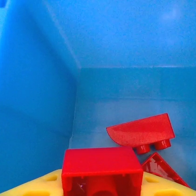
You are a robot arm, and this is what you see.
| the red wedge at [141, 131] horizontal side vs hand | right |
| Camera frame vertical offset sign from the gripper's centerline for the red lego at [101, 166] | up |
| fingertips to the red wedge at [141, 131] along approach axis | 0.05m |
